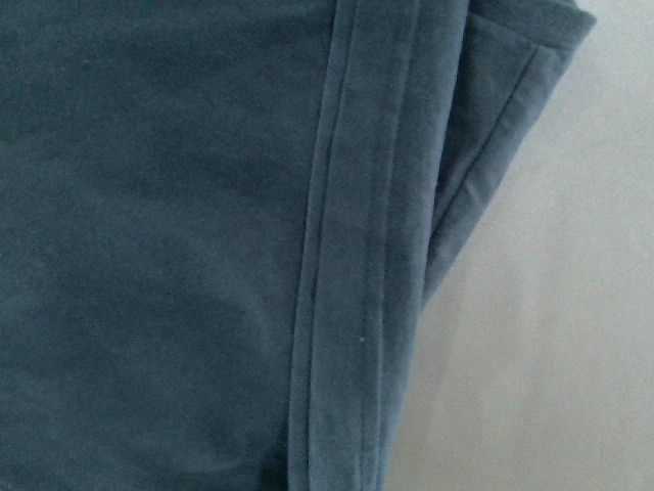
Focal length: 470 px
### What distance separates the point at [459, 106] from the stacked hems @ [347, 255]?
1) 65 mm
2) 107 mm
1)

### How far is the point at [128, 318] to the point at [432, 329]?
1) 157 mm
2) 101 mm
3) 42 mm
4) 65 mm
2)

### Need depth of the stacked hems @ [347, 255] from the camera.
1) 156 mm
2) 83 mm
1)

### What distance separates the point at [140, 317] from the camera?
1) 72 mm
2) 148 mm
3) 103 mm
2)

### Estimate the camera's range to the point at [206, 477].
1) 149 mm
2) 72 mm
1)

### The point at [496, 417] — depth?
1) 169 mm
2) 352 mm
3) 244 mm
1)

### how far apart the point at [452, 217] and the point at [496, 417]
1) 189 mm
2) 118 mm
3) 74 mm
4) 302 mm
3)

